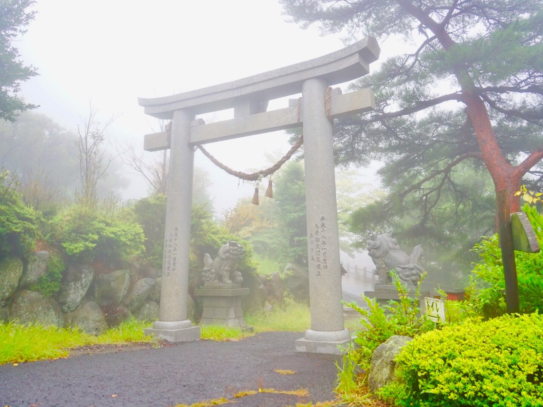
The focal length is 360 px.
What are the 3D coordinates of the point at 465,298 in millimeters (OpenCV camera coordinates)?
(2194, 1079, 4066)

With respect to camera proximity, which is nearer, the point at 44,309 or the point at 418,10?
the point at 44,309

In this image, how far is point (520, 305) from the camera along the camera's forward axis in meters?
2.79

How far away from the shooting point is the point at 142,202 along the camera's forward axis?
8898mm

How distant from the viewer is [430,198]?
1045 cm

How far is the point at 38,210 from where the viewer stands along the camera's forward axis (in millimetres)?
7324

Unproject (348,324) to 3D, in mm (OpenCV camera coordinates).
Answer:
(1974, 3101, 9203)

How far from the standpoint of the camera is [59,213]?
758cm

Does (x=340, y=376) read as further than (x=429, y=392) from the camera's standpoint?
Yes

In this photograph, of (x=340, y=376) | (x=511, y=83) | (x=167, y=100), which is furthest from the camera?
(x=511, y=83)

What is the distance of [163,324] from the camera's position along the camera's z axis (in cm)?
569

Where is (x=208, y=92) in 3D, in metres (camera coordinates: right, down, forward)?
(-1.10, -1.93, 6.26)

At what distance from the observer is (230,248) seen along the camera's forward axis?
300 inches

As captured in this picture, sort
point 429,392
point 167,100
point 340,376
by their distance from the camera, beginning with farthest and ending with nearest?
1. point 167,100
2. point 340,376
3. point 429,392

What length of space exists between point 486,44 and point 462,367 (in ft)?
22.1

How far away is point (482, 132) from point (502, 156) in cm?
67

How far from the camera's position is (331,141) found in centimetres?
526

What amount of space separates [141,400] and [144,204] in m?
6.61

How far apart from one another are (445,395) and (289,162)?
12516mm

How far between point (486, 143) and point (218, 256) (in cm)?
612

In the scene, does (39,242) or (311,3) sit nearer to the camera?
(39,242)

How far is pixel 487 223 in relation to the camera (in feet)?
31.4

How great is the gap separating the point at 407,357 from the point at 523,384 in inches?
23.3
